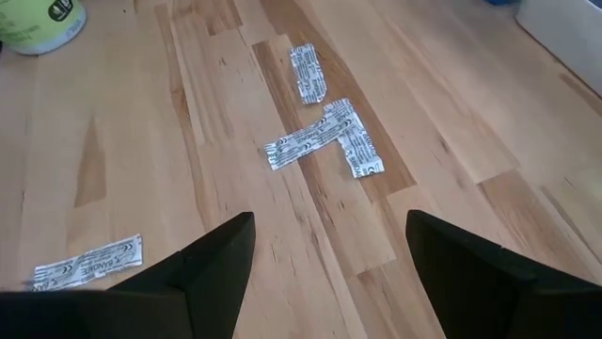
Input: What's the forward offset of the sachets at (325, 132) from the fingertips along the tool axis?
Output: 19.1 cm
